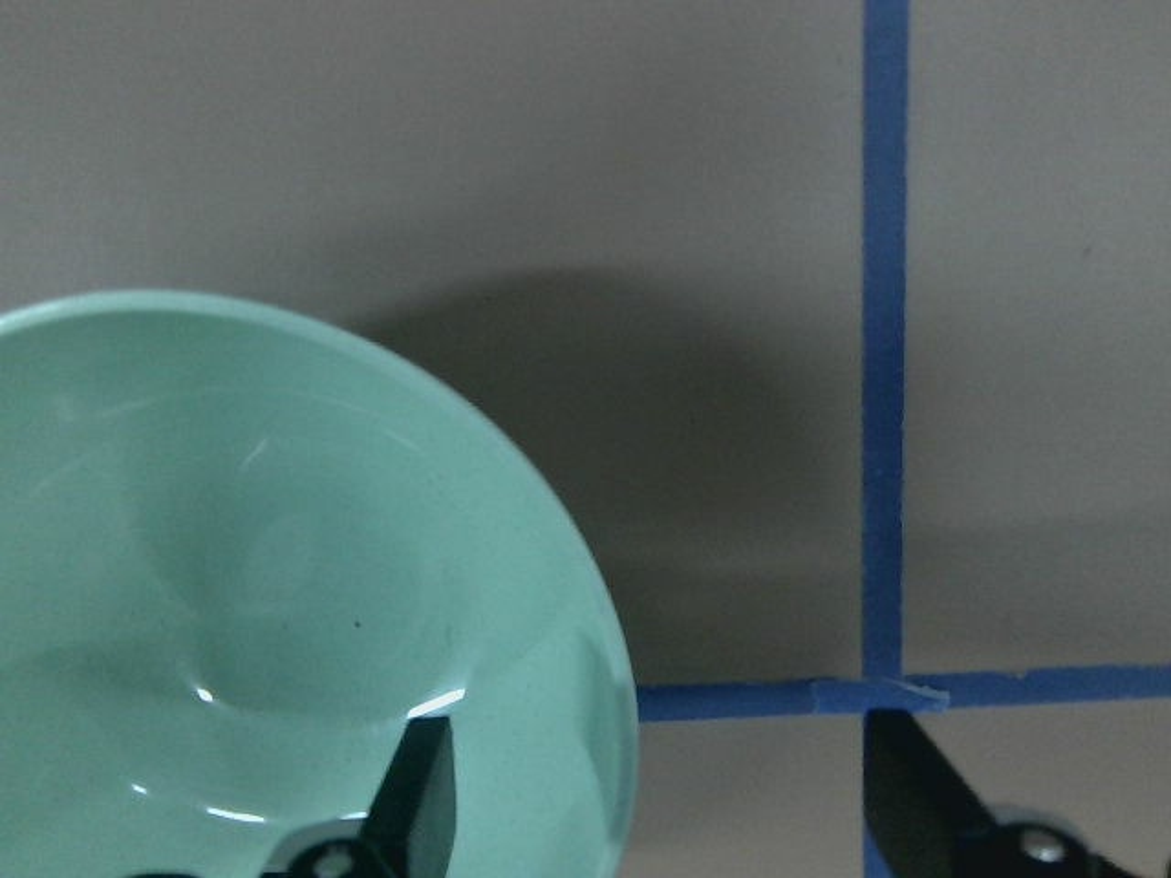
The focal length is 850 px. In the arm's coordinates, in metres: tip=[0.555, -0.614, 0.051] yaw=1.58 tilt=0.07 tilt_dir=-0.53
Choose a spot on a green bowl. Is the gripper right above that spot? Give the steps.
Green bowl: pixel (275, 602)
Spot straight below the gripper: (648, 637)
Error right in the picture ≈ -0.088 m
Error up in the picture ≈ 0.015 m
Picture right, in the arm's axes = (cos(yaw), sin(yaw)) = (cos(1.58), sin(1.58)) = (-0.009, 1.000)
Picture up, in the arm's axes = (-sin(yaw), cos(yaw)) = (-1.000, -0.009)
Move = error right · picture right + error up · picture up = -0.088 · (-0.009, 1.000) + 0.015 · (-1.000, -0.009) = (-0.014, -0.088) m
New position = tip + move = (0.555, -0.614) + (-0.014, -0.088) = (0.541, -0.702) m
Length of the move = √((-0.014)² + (-0.088)²) = 0.089 m
Lined up (within 0.02 m)? 0.089 ≥ 0.02, so no
